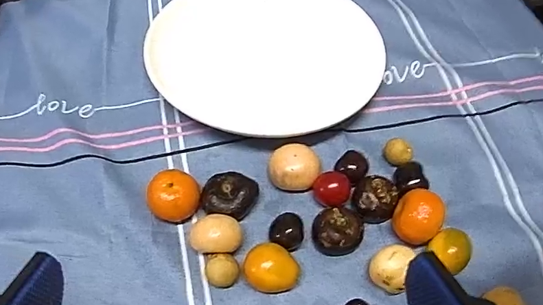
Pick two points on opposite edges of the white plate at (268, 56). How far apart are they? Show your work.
Actual size ~ 26.0 cm
Opposite edges: (143, 55), (385, 55)
Apparent size = 385 - 143 = 242 px
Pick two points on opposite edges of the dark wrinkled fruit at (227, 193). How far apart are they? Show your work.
Actual size ~ 4.6 cm
Opposite edges: (203, 188), (255, 200)
Apparent size = sqrt((255 - 203)**2 + (200 - 188)**2) = 53 px
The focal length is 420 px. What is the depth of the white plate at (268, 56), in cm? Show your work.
Depth = focal length * actual size / apparent size = 420 * 26.0 / 242 = 45.1 cm
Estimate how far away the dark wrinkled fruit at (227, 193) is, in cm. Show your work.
Depth = focal length * actual size / apparent size = 420 * 4.6 / 53 = 36.5 cm
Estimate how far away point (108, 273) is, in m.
0.330
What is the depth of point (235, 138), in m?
0.406
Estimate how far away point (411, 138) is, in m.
0.395
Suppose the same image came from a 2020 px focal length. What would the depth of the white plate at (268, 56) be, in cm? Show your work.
Depth = focal length * actual size / apparent size = 2020 * 26.0 / 242 = 217.0 cm
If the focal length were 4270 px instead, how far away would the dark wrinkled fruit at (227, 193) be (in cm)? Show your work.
Depth = focal length * actual size / apparent size = 4270 * 4.6 / 53 = 370.6 cm
